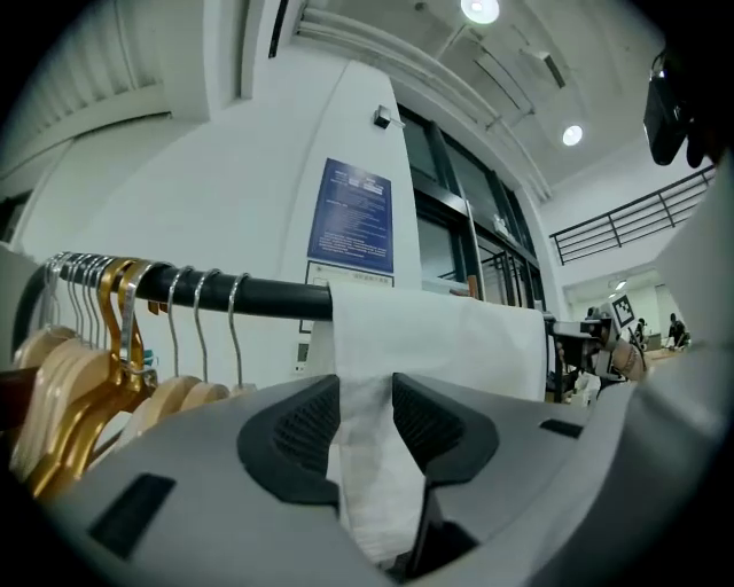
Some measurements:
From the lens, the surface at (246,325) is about 15.4 in away.
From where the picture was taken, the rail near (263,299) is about 3.9 in away.
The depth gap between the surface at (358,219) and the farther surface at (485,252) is 42.6 in.
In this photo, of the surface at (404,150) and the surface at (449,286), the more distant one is the surface at (449,286).
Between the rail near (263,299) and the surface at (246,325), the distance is 15.3 in.
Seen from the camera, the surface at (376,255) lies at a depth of 23.4 in.
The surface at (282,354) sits 16.3 in from the camera.
